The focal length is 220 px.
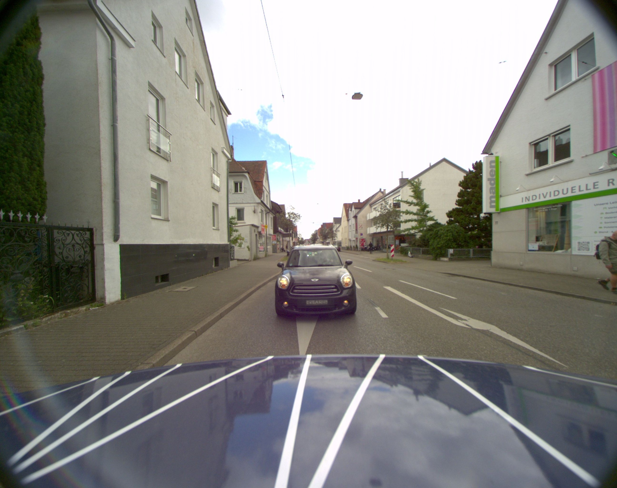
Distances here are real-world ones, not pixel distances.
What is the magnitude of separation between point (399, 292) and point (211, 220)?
950 centimetres

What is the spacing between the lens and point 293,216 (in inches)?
895

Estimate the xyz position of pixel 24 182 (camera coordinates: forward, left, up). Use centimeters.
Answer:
(401, 528, 119)

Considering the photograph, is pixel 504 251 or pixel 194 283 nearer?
pixel 194 283

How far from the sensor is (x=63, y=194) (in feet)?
16.7

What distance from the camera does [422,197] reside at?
2473cm

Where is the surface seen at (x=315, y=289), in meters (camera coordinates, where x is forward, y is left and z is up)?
(4.25, -0.10, -0.84)

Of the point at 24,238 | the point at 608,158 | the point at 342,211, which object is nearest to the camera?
the point at 24,238

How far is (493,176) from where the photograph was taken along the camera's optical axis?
38.8ft

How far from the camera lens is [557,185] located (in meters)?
9.31

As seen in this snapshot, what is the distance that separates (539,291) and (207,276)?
13.1 meters

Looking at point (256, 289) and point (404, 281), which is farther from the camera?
point (404, 281)

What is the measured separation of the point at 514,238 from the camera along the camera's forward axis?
11158 mm

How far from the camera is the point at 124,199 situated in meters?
5.88

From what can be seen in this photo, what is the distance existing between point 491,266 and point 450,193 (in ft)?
66.6

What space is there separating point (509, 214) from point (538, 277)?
389 centimetres

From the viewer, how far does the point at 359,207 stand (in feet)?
154

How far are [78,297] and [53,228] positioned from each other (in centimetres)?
172

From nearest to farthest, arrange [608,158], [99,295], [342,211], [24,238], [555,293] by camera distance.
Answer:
[24,238] < [99,295] < [555,293] < [608,158] < [342,211]

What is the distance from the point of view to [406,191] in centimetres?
2963

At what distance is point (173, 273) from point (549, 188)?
16141mm

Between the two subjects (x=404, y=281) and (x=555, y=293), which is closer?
(x=555, y=293)

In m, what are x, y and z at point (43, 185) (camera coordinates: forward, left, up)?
(4.63, 5.68, 1.30)
